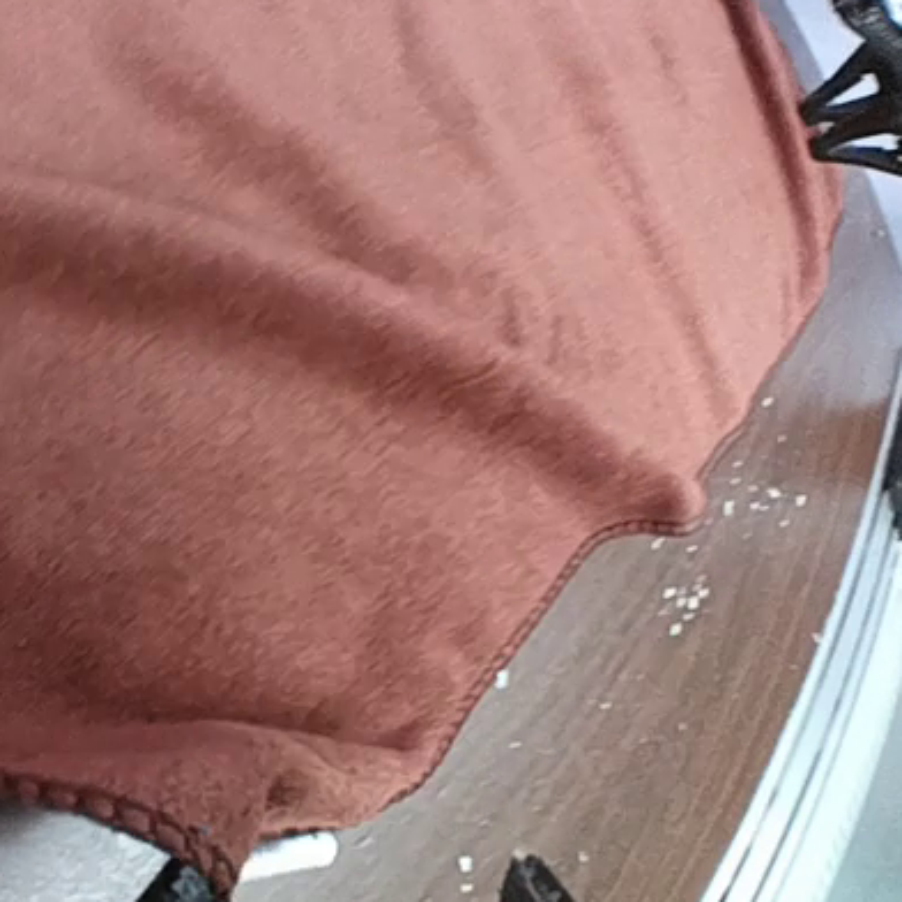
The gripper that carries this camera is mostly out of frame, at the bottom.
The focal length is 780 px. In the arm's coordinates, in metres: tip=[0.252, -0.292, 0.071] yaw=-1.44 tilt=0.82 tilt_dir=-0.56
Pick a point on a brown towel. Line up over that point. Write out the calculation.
Brown towel: at (146, 334)
Where the gripper would land: (245, 841)
Gap right in the image ≈ -0.012 m
Gap up in the image ≈ 0.093 m
Image right, in the arm's axes = (cos(yaw), sin(yaw)) = (cos(-1.44), sin(-1.44)) = (0.130, -0.991)
Image up, in the arm's axes = (-sin(yaw), cos(yaw)) = (0.991, 0.130)
Move = gap right × image right + gap up × image up = -0.012 × (0.130, -0.991) + 0.093 × (0.991, 0.130) = (0.091, 0.024) m
New position = tip + move = (0.252, -0.292) + (0.091, 0.024) = (0.343, -0.268) m
Length of the move = √(0.091² + 0.024²) = 0.094 m
Lined up before the move (within 0.02 m)? 0.094 ≥ 0.02, so no
